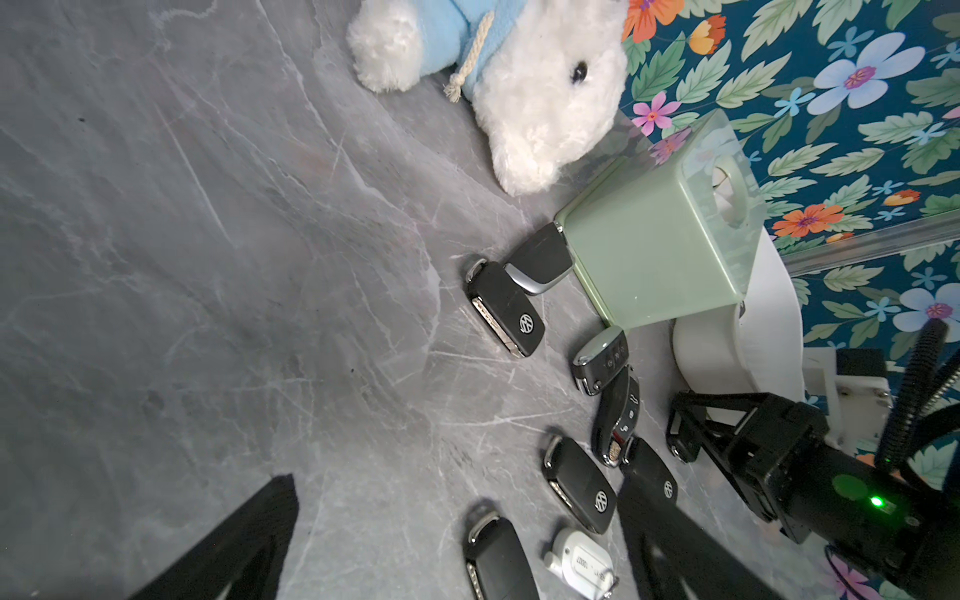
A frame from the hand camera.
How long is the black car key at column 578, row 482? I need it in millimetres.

Around 67 millimetres.

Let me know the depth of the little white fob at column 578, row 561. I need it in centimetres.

Around 21.3 centimetres.

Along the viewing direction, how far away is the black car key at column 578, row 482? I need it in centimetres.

Around 22.4 centimetres.

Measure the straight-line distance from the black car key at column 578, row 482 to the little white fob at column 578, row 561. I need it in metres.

Around 0.043 metres.

